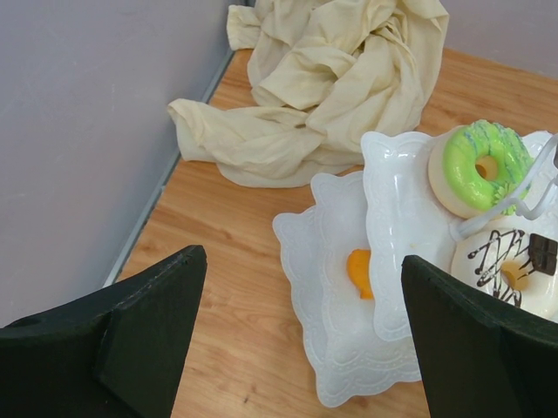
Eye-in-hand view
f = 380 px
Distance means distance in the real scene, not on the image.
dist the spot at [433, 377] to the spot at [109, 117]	44.5 centimetres
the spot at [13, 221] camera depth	36.8 centimetres
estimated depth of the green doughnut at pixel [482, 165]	24.8 centimetres
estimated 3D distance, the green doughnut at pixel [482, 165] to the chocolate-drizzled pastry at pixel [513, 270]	7.3 centimetres
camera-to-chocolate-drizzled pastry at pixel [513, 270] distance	22.0 centimetres
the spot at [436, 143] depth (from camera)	25.8 centimetres
